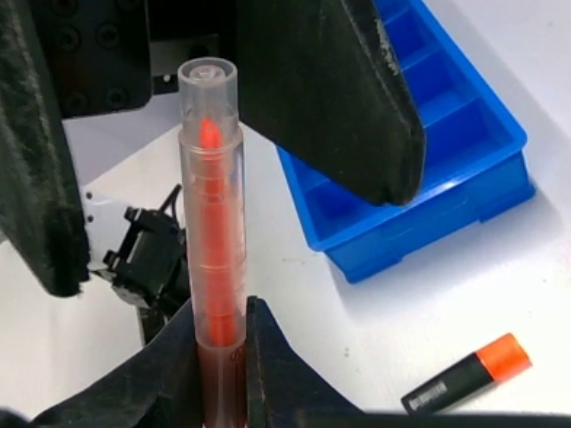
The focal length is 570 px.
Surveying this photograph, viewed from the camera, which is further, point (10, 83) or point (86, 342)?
point (86, 342)

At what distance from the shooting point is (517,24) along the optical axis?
642 millimetres

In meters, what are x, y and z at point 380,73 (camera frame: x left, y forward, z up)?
(-0.014, 0.089, 0.021)

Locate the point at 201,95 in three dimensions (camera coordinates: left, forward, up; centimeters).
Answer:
(1.1, 7.6, 1.6)

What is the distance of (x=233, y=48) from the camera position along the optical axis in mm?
129

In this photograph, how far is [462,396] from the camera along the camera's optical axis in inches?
18.05

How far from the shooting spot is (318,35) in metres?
0.098

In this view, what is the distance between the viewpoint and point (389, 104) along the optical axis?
87 mm

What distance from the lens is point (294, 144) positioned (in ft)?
0.372

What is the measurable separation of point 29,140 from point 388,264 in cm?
50.6

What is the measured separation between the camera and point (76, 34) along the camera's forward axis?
0.132 meters

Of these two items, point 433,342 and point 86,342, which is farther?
point 86,342

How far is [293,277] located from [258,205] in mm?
118

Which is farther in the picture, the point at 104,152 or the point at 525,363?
the point at 104,152

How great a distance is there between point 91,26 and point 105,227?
405mm

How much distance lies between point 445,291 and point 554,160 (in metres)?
0.157

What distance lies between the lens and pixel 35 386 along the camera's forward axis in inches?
27.67
